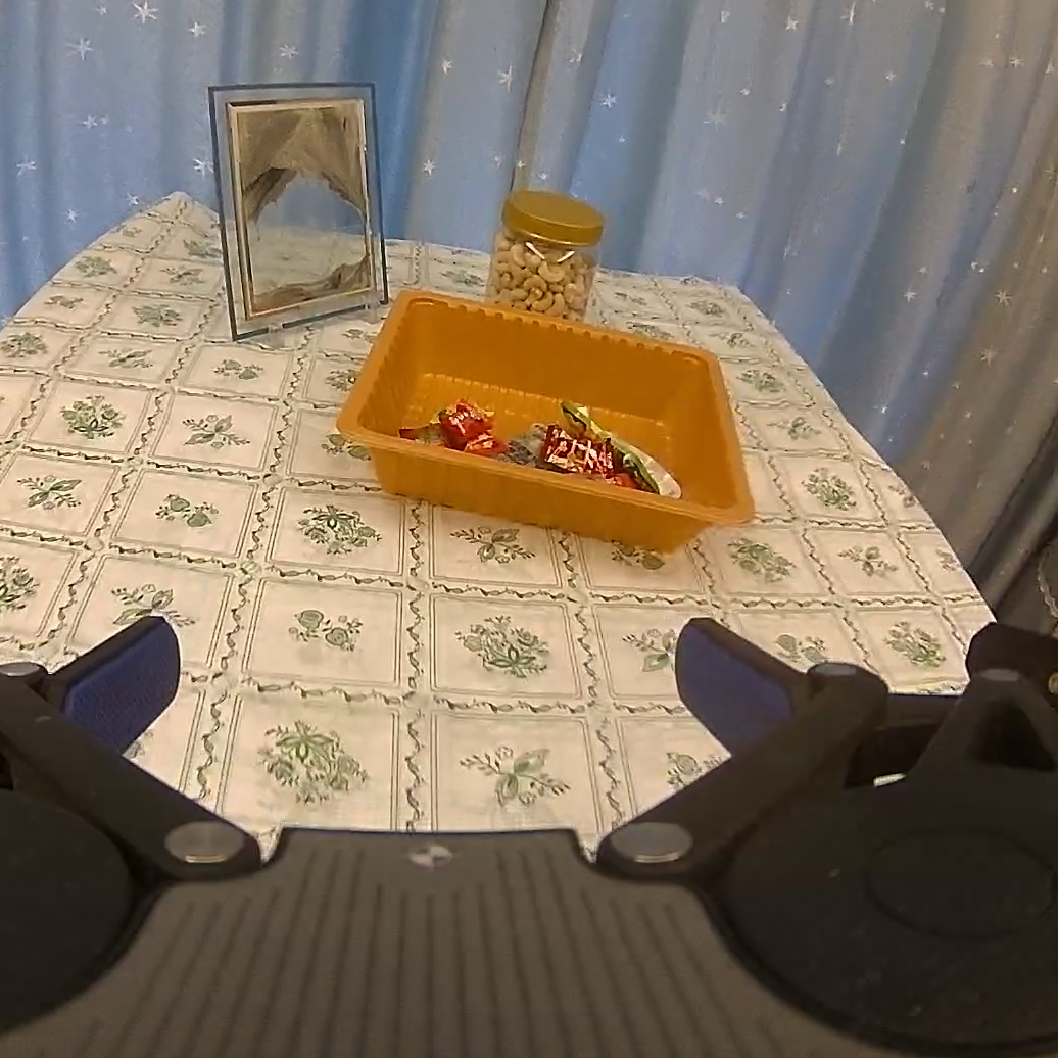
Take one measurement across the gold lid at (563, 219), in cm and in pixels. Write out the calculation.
True span ≈ 9.0 cm
Edge pixels: (505, 205), (603, 229)
Span in pixels = √((603 − 505)² + (229 − 205)²) = 101 px
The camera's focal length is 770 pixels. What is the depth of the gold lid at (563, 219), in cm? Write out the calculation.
Distance = focal length × true span / span in pixels = 770 × 9.0 / 101 = 68.6 cm
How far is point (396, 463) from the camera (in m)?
0.49
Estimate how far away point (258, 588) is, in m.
0.44
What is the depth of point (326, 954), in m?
0.05
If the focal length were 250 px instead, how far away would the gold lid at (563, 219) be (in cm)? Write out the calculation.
Distance = focal length × true span / span in pixels = 250 × 9.0 / 101 = 22.3 cm
